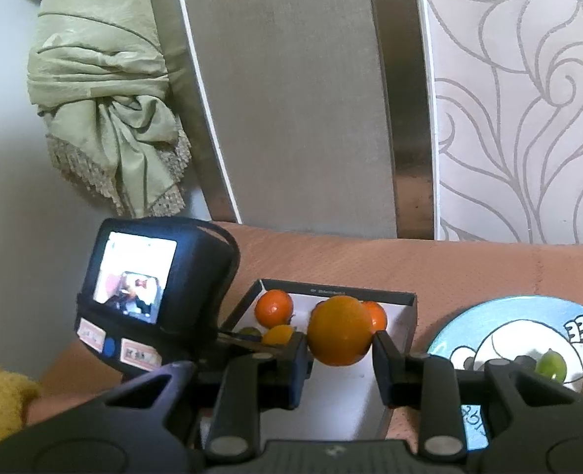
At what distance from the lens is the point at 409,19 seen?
35.9 cm

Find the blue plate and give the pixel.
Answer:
(503, 315)

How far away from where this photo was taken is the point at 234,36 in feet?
1.546

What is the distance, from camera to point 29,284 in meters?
0.513

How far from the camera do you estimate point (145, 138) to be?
1.777 ft

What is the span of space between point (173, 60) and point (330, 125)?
279mm

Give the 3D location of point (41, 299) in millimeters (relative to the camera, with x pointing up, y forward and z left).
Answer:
(-104, 537, 451)

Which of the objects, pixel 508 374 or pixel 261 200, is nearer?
pixel 508 374

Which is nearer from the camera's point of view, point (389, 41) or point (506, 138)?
point (389, 41)

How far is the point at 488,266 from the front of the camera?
39.0 cm

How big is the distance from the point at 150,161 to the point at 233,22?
9.89 inches

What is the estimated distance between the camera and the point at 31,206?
0.508 meters

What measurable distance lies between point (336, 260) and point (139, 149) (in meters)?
0.353

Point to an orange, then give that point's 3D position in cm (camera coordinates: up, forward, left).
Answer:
[339, 330], at (-3.5, 13.4, -1.8)

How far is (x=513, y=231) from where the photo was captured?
0.512 m

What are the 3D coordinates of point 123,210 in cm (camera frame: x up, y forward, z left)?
(4.4, 54.4, 27.1)

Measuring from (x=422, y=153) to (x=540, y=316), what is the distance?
0.255m

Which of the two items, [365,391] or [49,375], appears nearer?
[365,391]

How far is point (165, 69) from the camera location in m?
0.522
